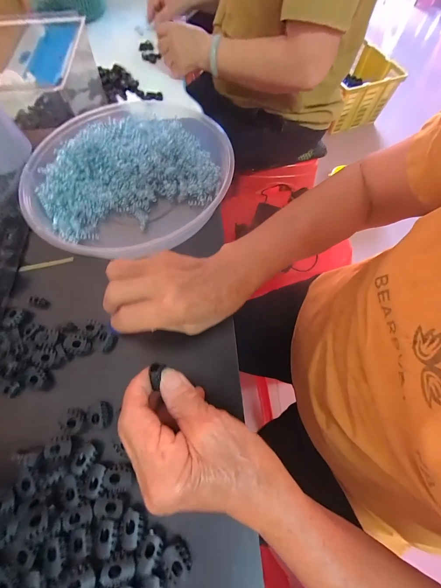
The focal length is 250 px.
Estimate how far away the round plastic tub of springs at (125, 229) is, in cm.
30.7
